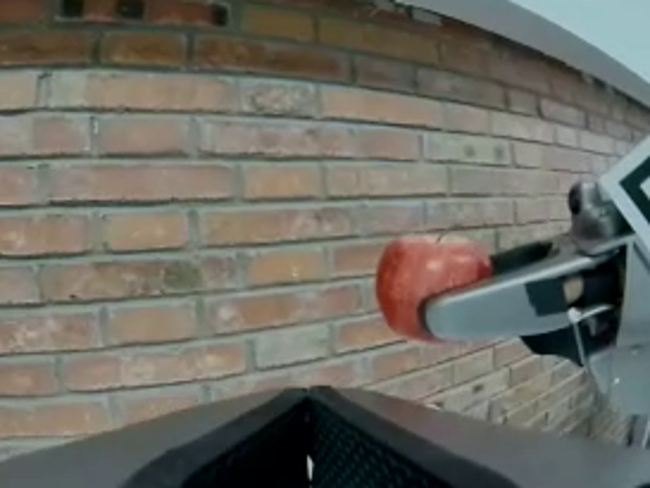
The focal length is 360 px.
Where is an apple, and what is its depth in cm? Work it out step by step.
Position in the image: (425, 286)
Edge pixels: (386, 319), (456, 240)
Size in pixels = sqrt((456 - 386)^2 + (319 - 240)^2) = 106 px
Physical size ≈ 6.6 cm
Depth = focal length * physical size / size in pixels = 360 * 6.6 / 106 = 22.4 cm
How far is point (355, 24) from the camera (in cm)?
52.1
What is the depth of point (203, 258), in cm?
44.4
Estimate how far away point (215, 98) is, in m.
0.445
